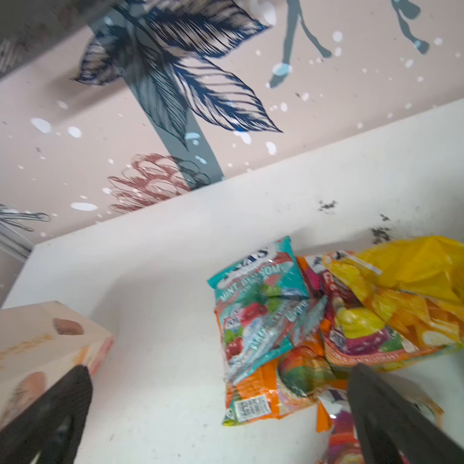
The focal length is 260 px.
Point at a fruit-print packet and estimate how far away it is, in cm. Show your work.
Pixel: (261, 292)
Edges: (240, 260), (274, 358)
Size in pixels = √((274 − 240)² + (358 − 260)²) = 104 px
Actual size ≈ 12.3 cm
Depth = focal length × actual size ÷ size in pixels = 260 × 12.3 ÷ 104 = 30.8 cm
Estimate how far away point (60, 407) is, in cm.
7.7
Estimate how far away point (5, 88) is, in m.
0.464
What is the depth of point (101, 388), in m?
0.396
